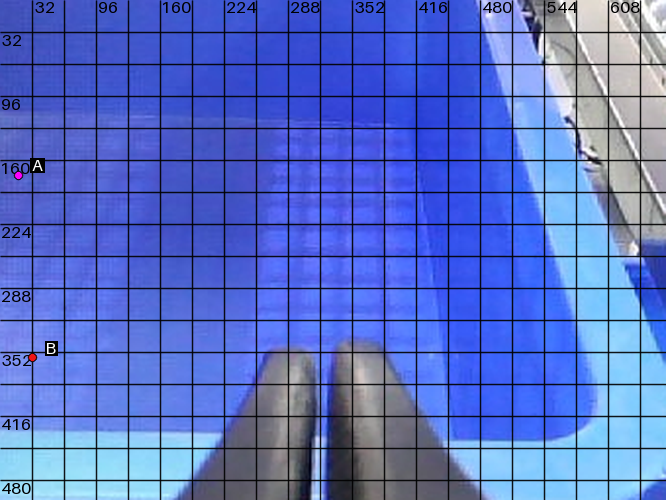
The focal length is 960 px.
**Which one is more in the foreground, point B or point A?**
In this photo, of point B and point A, the one closer to the camera is point B.

